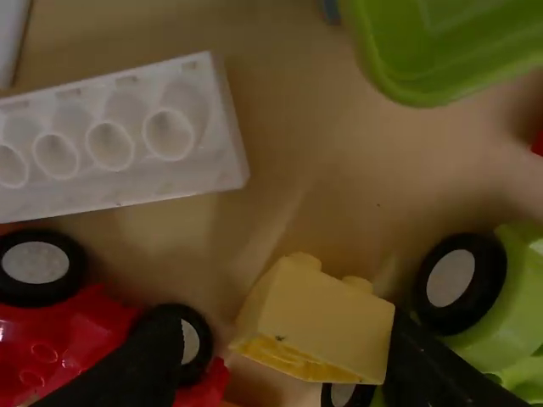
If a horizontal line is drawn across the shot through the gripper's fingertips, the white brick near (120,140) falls above it.
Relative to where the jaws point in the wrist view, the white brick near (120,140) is 0.051 m up.
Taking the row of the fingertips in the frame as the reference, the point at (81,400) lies below it.
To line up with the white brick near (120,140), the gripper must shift left.
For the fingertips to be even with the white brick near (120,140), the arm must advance 0.014 m.
